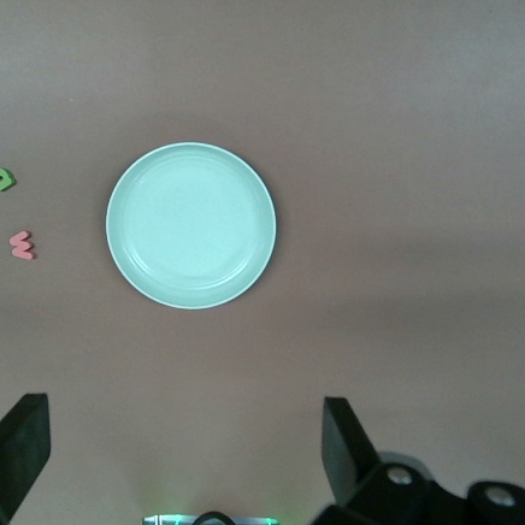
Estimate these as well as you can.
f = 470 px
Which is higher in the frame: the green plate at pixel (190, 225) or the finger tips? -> The green plate at pixel (190, 225)
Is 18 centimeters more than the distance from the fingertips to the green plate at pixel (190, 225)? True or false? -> False
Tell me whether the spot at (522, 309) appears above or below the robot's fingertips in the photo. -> Above
